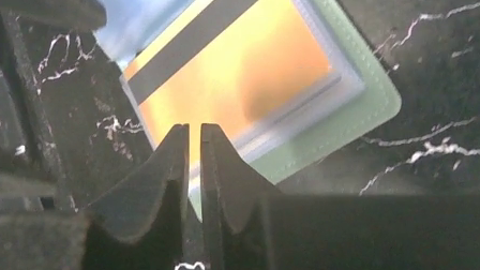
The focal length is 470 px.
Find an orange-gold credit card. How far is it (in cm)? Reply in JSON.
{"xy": [235, 60], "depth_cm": 17.6}
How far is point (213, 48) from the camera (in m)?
0.182
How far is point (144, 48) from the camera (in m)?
0.213
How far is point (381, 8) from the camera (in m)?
0.159
